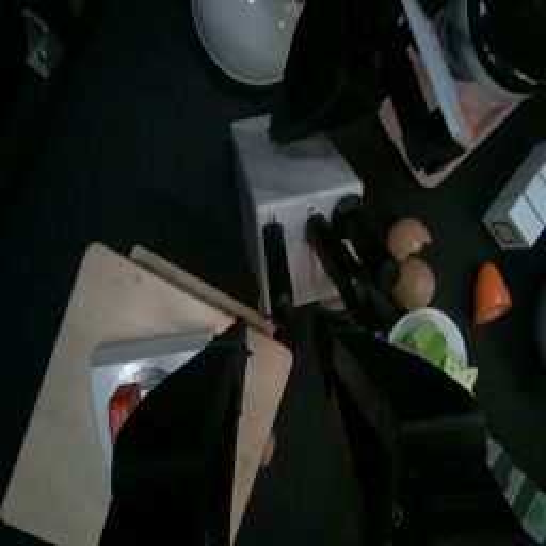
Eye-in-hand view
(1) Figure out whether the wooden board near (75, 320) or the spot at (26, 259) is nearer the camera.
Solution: The wooden board near (75, 320).
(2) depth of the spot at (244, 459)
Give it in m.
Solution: 0.237 meters.
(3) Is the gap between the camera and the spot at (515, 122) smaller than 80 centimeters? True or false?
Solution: True.
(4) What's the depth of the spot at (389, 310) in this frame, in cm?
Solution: 37.3 centimeters.
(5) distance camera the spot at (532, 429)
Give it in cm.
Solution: 40.6 centimeters.
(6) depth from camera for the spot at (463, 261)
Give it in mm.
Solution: 391 millimeters.
